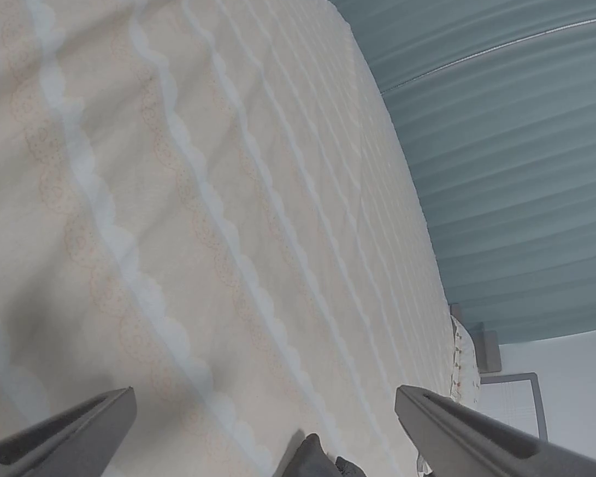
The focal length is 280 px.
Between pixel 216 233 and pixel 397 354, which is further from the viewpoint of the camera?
pixel 397 354

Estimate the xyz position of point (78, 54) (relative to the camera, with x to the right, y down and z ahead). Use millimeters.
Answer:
(-122, -109, 118)

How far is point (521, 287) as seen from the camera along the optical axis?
1463mm

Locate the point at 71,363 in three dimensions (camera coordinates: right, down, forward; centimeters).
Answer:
(-9.8, 5.5, 9.3)

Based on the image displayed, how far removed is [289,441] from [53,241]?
0.714 feet

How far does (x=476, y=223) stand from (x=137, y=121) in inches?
67.10

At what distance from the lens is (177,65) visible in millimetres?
186

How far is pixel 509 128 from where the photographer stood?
3.969ft

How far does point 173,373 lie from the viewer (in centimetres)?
13.6

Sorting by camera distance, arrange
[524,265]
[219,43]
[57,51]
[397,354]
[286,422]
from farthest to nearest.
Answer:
[524,265] → [397,354] → [219,43] → [286,422] → [57,51]

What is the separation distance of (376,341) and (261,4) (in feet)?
1.734

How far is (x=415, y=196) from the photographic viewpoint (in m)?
1.192

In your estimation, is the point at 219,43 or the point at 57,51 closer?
the point at 57,51

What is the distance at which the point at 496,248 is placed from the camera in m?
1.457

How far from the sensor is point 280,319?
225 mm

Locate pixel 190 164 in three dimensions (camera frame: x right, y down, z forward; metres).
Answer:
(-0.072, -0.051, 0.182)

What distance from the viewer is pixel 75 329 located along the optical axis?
0.100m

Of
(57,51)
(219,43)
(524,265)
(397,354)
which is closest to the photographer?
(57,51)

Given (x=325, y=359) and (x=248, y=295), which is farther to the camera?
(x=325, y=359)

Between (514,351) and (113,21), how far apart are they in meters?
2.238

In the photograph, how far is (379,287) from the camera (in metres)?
0.456

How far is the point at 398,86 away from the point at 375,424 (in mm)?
1518

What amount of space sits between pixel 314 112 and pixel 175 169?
28.5cm
